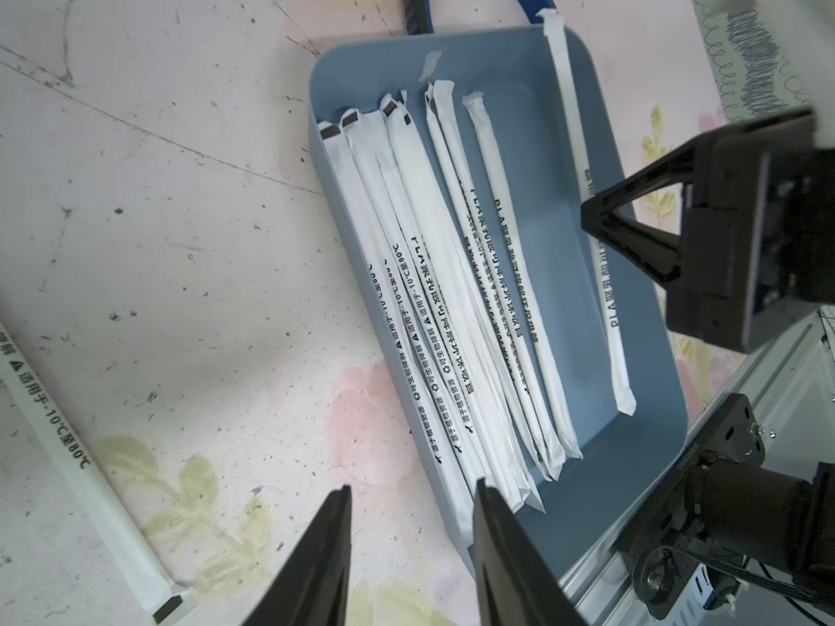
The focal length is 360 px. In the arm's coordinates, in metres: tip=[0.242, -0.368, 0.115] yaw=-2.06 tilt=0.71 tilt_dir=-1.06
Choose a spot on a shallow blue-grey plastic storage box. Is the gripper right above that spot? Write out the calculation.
Shallow blue-grey plastic storage box: pixel (500, 62)
Spot straight below the gripper: (335, 434)
Offset right in the image ≈ 0.090 m
Offset up in the image ≈ 0.202 m
Image right, in the arm's axes = (cos(yaw), sin(yaw)) = (cos(-2.06), sin(-2.06)) = (-0.470, -0.883)
Image up, in the arm's axes = (-sin(yaw), cos(yaw)) = (0.883, -0.470)
Move = offset right × image right + offset up × image up = 0.090 × (-0.470, -0.883) + 0.202 × (0.883, -0.470) = (0.136, -0.174) m
Goal = tip + move = (0.242, -0.368) + (0.136, -0.174) = (0.378, -0.542) m
Length of the move = √(0.136² + (-0.174)²) = 0.221 m
Lined up (within 0.02 m)? 0.221 ≥ 0.02, so no
